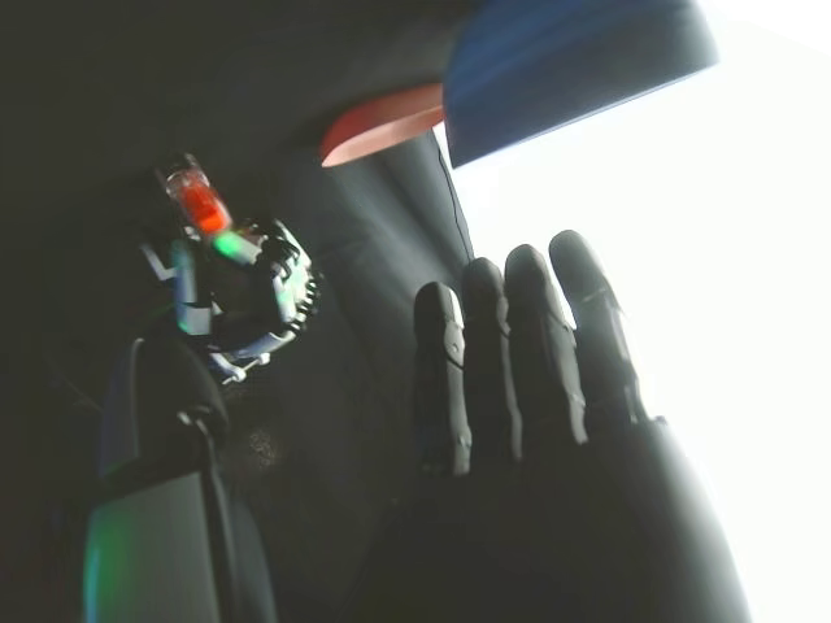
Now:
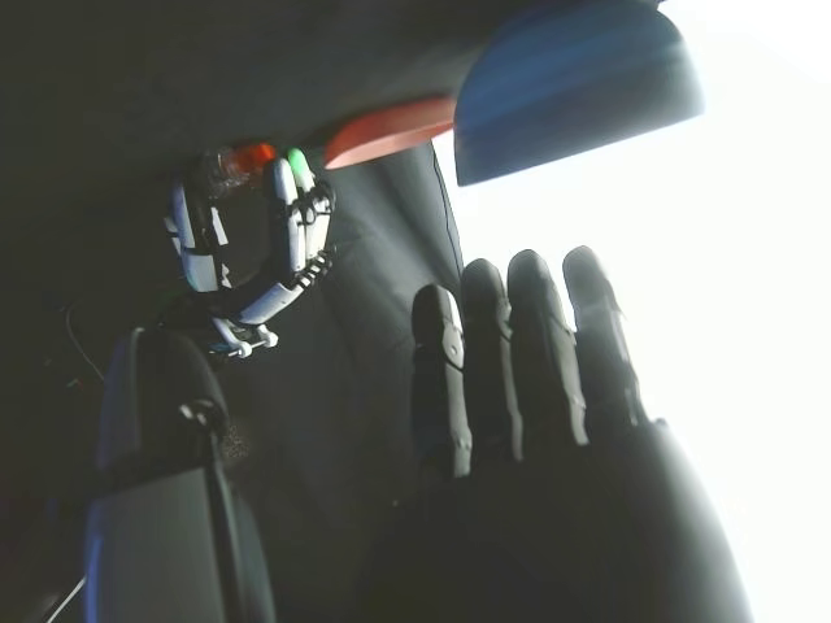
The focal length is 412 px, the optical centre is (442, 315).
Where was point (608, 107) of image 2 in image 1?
[607, 63]
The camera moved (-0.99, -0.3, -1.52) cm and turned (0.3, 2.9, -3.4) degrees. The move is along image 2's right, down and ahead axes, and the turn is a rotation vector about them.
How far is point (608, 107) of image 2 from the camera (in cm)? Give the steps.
Same point in image 1: (607, 63)
Lens distortion: too large to triangulate
Depth by eye ~ 17.4 cm
